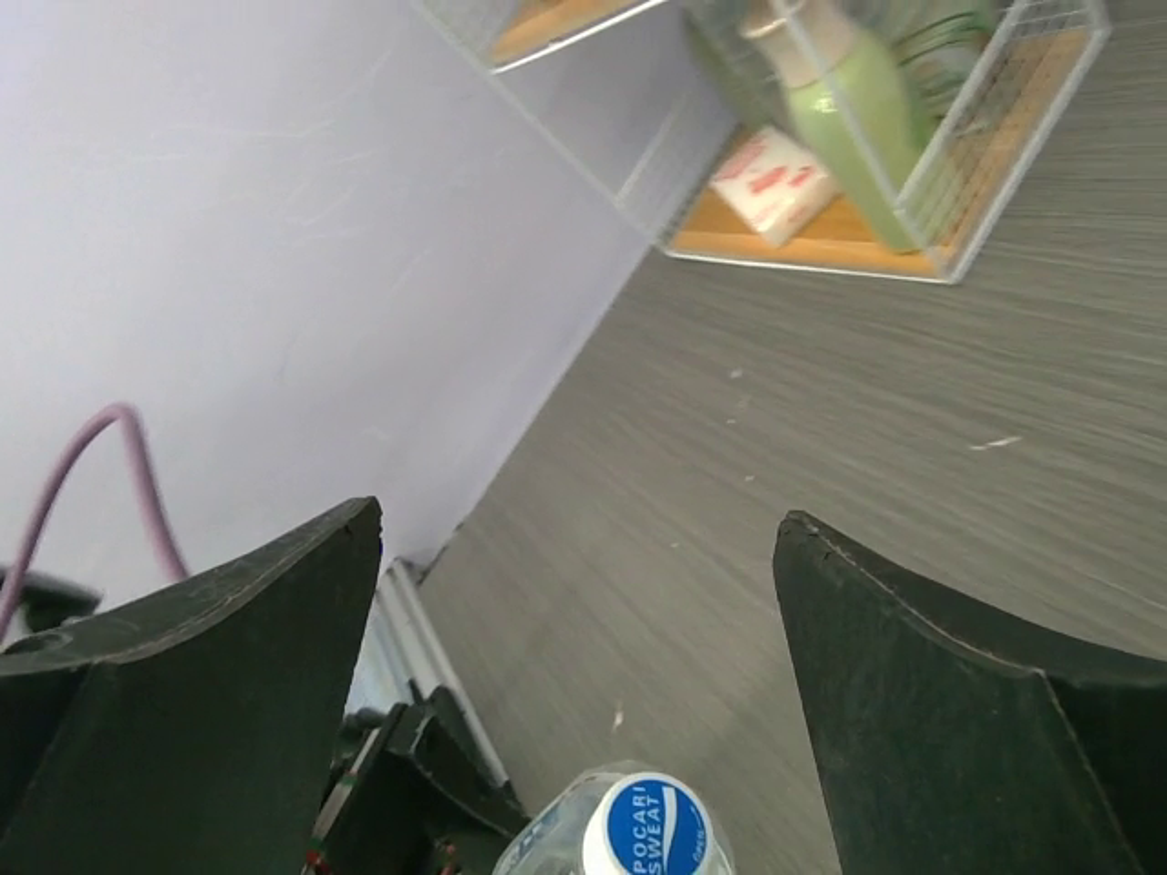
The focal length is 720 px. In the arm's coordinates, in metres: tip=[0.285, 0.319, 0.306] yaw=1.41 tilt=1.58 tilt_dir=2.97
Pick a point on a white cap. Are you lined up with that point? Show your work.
White cap: pixel (650, 828)
Spot straight below the gripper: (1024, 792)
Offset right in the picture ≈ -0.031 m
Offset up in the picture ≈ -0.044 m
Picture right, in the arm's axes = (cos(yaw), sin(yaw)) = (cos(1.41), sin(1.41)) = (0.160, 0.987)
Picture up, in the arm's axes = (-sin(yaw), cos(yaw)) = (-0.987, 0.160)
Move = offset right × picture right + offset up × picture up = -0.031 × (0.160, 0.987) + (-0.044) × (-0.987, 0.160) = (0.038, -0.038) m
New position = tip + move = (0.285, 0.319) + (0.038, -0.038) = (0.323, 0.281) m
Length of the move = √(0.038² + (-0.038)²) = 0.054 m
Lined up (within 0.02 m)? 0.054 ≥ 0.02, so no
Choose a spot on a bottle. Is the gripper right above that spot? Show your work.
Bottle: pixel (894, 119)
Spot straight below the gripper: (1024, 792)
Offset right in the picture ≈ 0.086 m (as if seen from straight overhead; perspective puts the point's pixel left of the landing spot)
Offset up in the picture ≈ 0.316 m
Picture right, in the arm's axes = (cos(yaw), sin(yaw)) = (cos(1.41), sin(1.41)) = (0.160, 0.987)
Picture up, in the arm's axes = (-sin(yaw), cos(yaw)) = (-0.987, 0.160)
Move = offset right × picture right + offset up × picture up = 0.086 × (0.160, 0.987) + 0.316 × (-0.987, 0.160) = (-0.298, 0.135) m
New position = tip + move = (0.285, 0.319) + (-0.298, 0.135) = (-0.013, 0.454) m
Length of the move = √((-0.298)² + 0.135²) = 0.327 m
Lined up (within 0.02 m)? 0.327 ≥ 0.02, so no
